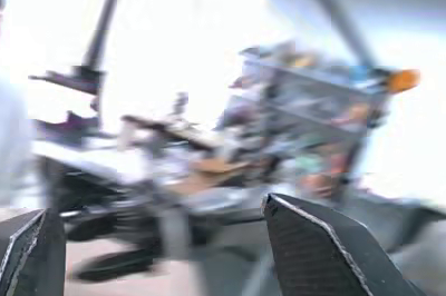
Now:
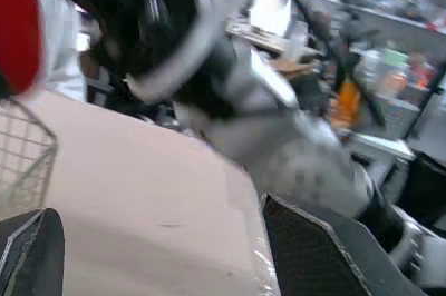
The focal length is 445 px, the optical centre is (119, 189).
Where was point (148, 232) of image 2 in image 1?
out of view
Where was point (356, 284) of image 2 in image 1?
on the gripper
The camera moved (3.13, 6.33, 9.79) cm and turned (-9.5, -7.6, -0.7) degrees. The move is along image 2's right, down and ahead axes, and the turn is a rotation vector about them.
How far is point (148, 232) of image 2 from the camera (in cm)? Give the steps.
Same point in image 1: out of view, so can't triangulate
Depth by eye ≈ 42.0 cm
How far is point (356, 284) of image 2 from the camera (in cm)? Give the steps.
Same point in image 1: it moves with the camera, so can't triangulate
Depth by eye ≈ 6.5 cm
